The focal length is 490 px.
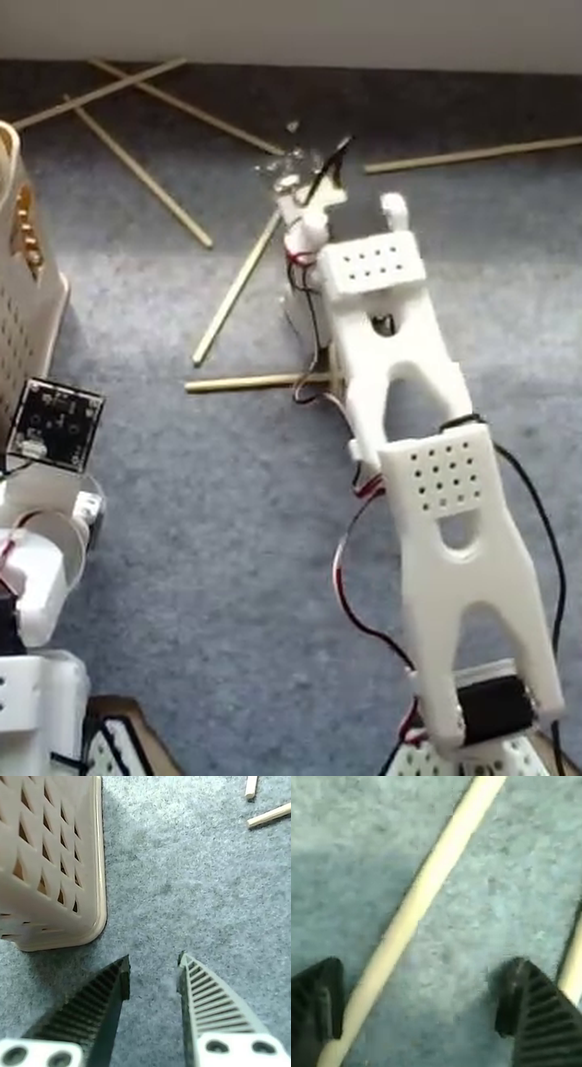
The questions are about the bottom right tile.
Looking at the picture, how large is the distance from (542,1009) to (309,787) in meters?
0.073

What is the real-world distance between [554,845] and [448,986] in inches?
1.83

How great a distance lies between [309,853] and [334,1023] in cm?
4.3

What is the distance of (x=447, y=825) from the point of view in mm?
121

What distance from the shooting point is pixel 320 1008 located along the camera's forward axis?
0.369 feet

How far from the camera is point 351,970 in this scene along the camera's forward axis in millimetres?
132

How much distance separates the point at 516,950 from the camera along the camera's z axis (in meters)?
0.137

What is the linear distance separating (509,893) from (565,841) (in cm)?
1.9

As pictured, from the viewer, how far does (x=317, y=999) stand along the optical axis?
0.110 m

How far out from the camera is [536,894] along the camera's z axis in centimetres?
13.2

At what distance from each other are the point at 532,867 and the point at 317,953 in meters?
0.060

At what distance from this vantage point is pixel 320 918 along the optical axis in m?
0.125

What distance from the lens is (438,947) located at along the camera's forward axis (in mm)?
133

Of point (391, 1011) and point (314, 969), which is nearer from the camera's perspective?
point (314, 969)

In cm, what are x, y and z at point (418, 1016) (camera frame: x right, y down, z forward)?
(-0.5, 2.6, 14.0)

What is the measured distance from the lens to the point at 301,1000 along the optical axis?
4.31 inches

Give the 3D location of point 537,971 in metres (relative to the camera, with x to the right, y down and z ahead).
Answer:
(0.024, 0.012, 0.122)

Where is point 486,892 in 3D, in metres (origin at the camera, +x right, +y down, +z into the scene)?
(0.013, -0.008, 0.130)
